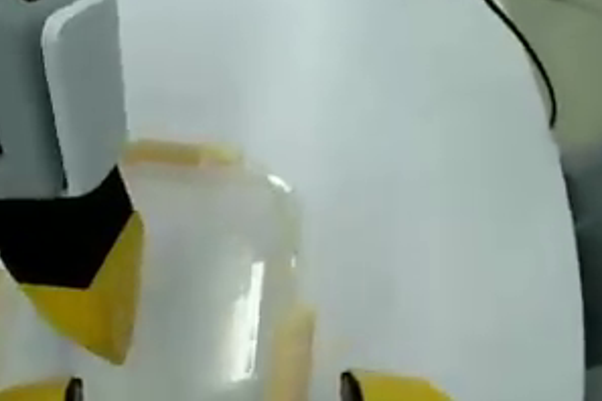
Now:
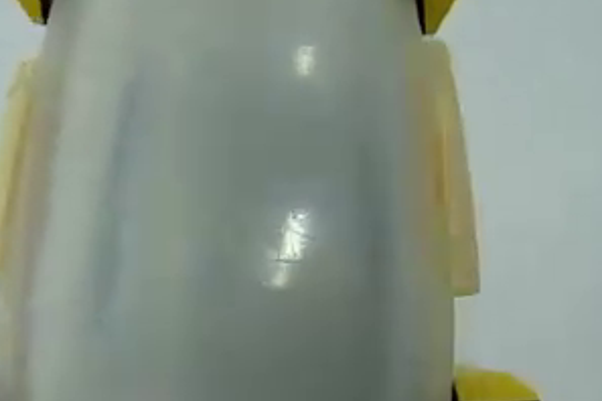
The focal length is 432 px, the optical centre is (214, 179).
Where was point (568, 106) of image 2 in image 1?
[467, 293]
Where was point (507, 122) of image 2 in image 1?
[399, 313]
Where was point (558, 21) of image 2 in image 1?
[476, 206]
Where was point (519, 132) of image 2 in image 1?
[409, 322]
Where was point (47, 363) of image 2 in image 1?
out of view
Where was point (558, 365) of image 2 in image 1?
out of view
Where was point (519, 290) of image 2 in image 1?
out of view
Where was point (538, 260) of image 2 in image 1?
out of view
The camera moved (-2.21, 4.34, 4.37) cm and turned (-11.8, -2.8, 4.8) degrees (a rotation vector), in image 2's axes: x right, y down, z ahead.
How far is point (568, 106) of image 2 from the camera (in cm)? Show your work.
In image 1: (467, 293)
Lens distortion: too large to triangulate
Estimated depth: about 15.2 cm
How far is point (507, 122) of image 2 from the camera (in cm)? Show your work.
In image 1: (399, 313)
Lens distortion: too large to triangulate
Estimated depth: about 15.6 cm
